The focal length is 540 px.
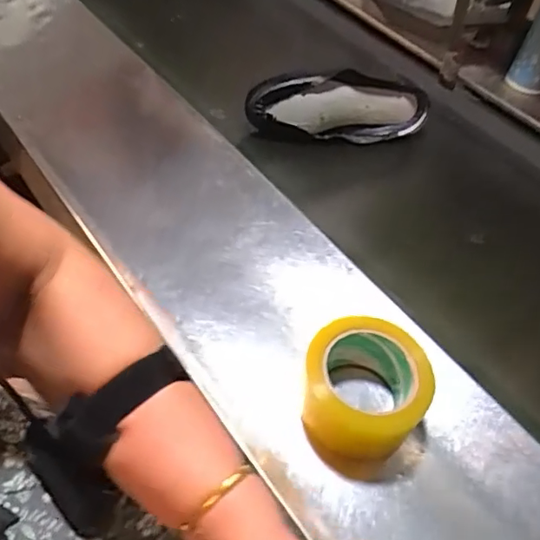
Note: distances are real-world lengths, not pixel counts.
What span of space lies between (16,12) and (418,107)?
0.671 metres

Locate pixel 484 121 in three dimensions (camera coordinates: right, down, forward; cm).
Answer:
(38.0, -26.3, 94.9)

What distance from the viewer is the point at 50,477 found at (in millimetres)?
346

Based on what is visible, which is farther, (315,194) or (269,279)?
(315,194)

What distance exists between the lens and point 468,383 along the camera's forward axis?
0.525 meters

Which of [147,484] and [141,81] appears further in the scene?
[141,81]

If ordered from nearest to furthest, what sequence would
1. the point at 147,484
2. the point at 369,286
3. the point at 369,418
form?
the point at 147,484 < the point at 369,418 < the point at 369,286

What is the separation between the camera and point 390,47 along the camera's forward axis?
41.13 inches

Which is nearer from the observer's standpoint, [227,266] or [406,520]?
[406,520]

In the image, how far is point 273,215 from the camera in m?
0.632

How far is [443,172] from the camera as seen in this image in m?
0.815

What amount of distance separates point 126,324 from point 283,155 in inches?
22.16

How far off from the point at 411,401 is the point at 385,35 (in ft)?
2.700

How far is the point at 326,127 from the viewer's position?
2.643ft

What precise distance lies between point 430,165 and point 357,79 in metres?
0.170

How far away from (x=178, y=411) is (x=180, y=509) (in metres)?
0.051

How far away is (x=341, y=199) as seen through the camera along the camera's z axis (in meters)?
0.874

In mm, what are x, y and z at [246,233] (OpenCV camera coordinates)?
(-28, -43, 621)

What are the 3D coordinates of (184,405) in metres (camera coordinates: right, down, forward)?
(-0.049, 0.078, 0.309)

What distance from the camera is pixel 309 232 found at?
62.7 centimetres

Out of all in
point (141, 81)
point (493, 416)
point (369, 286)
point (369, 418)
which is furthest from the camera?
point (141, 81)

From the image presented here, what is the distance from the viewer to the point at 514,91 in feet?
3.216

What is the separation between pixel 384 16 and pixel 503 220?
445 mm
